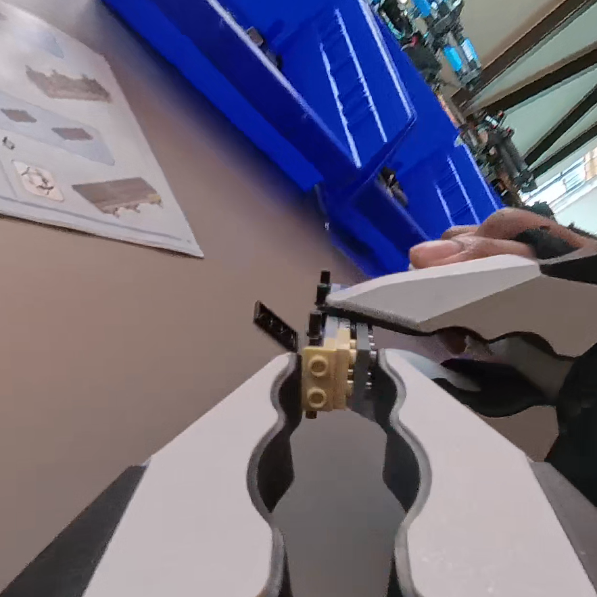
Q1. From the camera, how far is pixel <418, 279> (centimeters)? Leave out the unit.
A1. 15.7

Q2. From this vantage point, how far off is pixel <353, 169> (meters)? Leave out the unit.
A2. 0.453

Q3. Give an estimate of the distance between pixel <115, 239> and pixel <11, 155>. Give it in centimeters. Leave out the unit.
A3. 4.6

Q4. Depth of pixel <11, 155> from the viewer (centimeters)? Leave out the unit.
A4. 23.4

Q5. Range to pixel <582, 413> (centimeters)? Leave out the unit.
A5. 19.2

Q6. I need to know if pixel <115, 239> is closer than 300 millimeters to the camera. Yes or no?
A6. yes

